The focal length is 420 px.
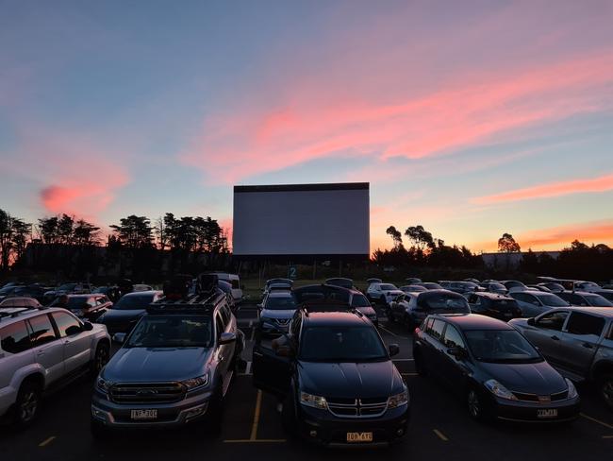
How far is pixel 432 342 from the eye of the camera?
30.3 feet

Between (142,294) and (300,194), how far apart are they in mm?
30694

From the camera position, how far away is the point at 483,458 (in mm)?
5781

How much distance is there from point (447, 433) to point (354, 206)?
3736 cm

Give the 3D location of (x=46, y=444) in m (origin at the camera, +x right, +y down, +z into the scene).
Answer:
(-3.77, 3.10, 6.16)

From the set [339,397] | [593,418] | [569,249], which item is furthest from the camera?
[569,249]

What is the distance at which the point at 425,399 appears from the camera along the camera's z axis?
835 cm

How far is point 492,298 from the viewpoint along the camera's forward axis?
17250 millimetres

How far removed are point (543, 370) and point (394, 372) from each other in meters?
2.79

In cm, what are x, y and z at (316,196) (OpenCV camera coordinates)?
(104, -362, 4462)

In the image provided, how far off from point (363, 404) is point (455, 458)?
1533 millimetres

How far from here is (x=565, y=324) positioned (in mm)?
9273

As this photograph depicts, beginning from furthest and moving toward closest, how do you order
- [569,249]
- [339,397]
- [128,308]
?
1. [569,249]
2. [128,308]
3. [339,397]

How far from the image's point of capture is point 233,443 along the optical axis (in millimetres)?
6184

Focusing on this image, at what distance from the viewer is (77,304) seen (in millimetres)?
16297

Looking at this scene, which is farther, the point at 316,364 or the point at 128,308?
the point at 128,308

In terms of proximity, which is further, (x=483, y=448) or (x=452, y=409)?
(x=452, y=409)

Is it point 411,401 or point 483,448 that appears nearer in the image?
point 483,448

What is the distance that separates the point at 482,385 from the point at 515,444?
0.96 meters

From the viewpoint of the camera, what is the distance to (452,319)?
8781 millimetres

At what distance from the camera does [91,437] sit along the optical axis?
21.0ft

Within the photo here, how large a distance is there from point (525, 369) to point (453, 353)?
1.25 m

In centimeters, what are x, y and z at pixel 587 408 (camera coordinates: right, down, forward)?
(521, 330, 788)
